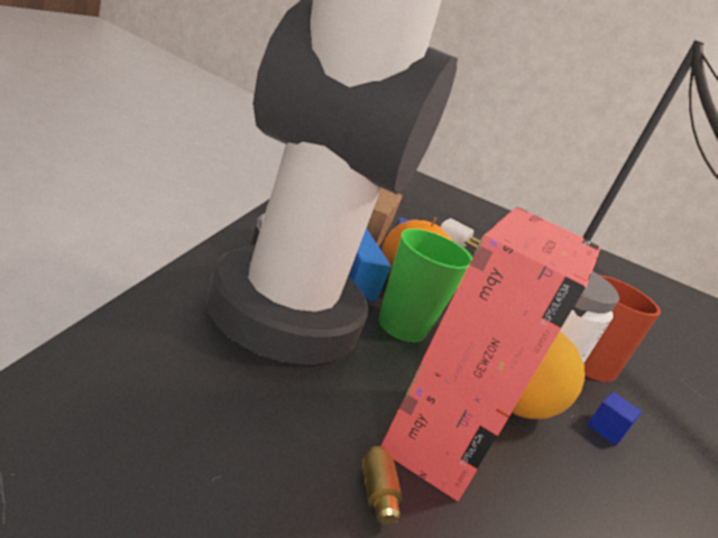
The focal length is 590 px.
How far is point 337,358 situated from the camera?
18.94 inches

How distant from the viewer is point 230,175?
2.487 meters

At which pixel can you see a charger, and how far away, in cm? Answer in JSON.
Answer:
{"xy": [459, 233], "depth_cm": 79.5}

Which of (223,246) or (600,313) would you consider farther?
(223,246)

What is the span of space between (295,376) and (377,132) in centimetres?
19.3

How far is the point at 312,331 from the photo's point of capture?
0.451 m

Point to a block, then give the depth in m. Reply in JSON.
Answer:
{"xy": [614, 418], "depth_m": 0.514}

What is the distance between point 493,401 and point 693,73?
0.588 meters

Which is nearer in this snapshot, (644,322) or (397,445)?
(397,445)

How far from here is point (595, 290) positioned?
0.533 metres

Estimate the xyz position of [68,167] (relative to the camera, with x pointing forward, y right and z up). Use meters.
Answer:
(2.055, -1.007, 0.352)

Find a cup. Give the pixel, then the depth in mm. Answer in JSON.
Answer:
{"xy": [421, 283], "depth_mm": 515}

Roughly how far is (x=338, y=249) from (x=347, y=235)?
12mm

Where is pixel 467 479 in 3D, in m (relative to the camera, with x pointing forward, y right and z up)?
(0.387, 0.071, -0.138)

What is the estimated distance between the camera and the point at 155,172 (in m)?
2.263

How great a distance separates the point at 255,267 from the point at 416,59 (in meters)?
0.203

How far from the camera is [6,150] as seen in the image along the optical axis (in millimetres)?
2006

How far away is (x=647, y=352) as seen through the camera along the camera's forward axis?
28.19 inches

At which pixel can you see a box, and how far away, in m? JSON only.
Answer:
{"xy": [489, 346], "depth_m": 0.355}

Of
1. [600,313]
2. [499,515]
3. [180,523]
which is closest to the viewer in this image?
[180,523]

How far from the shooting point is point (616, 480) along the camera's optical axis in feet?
1.559
